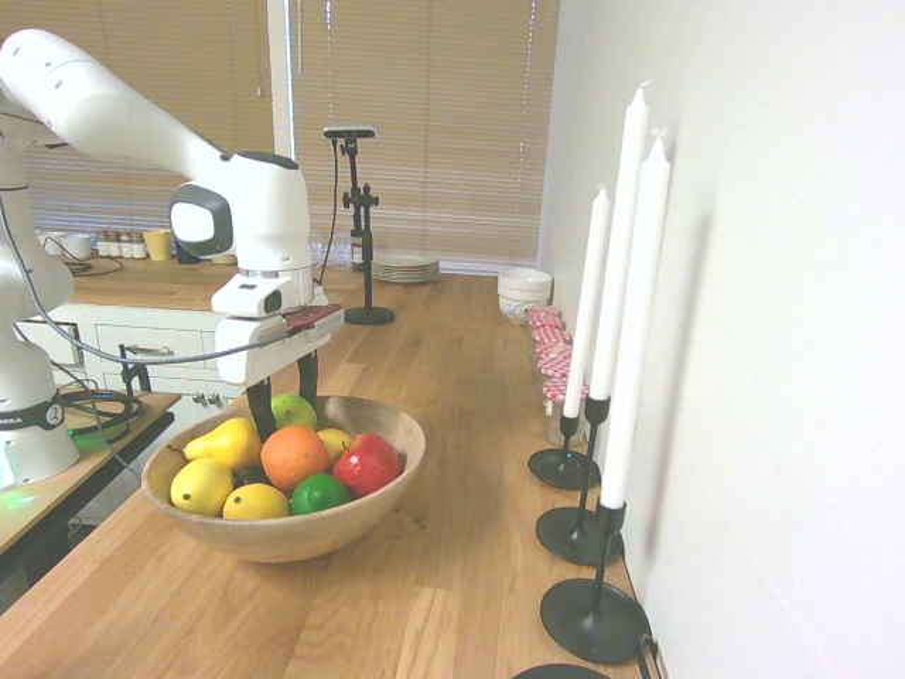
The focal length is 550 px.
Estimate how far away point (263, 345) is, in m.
0.638
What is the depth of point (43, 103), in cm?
68.6
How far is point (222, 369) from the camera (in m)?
0.613
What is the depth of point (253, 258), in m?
0.632
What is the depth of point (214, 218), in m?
0.624
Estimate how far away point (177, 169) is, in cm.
77.4
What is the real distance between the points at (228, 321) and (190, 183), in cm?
18.0
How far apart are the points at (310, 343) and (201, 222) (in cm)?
19.8
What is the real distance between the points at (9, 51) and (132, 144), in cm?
17.3
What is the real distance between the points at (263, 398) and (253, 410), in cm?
2.8
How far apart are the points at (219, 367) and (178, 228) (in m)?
0.179
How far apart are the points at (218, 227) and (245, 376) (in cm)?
17.5
